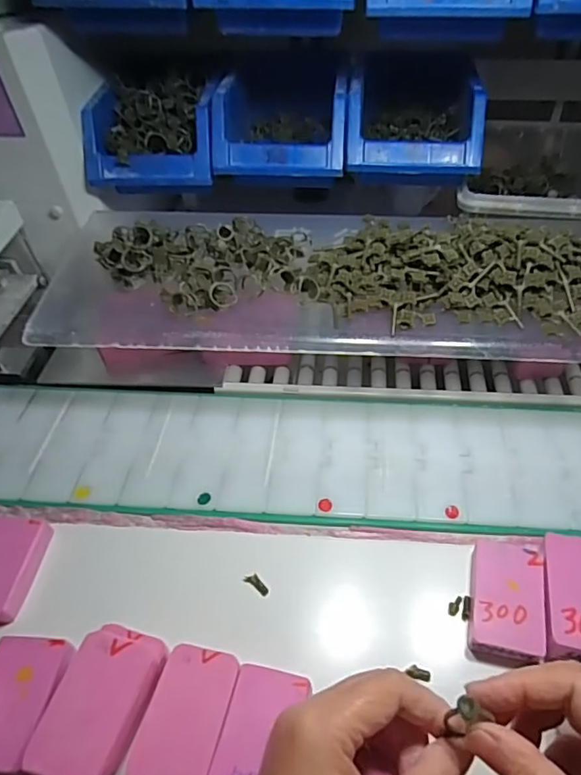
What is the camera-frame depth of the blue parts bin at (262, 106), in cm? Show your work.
Edges: (211, 121), (346, 121)
Real size across the line of sight ≈ 13.7 cm
Size in pixels = 346 − 211 = 135 px
Focal length ≈ 520 px
Distance from the camera = focal length × real size ÷ size in pixels = 520 × 13.7 ÷ 135 = 52.8 cm
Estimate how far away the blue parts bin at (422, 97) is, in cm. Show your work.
Edges: (347, 118), (485, 118)
Real size across the line of sight ≈ 13.7 cm
Size in pixels = 485 − 347 = 138 px
Distance from the camera = focal length × real size ÷ size in pixels = 520 × 13.7 ÷ 138 = 51.6 cm
